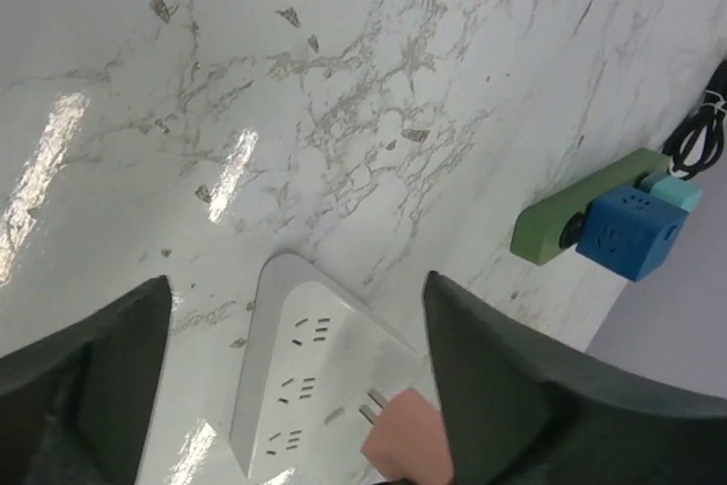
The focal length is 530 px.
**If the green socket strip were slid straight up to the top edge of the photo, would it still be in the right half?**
yes

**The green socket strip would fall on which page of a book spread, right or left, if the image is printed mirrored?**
left

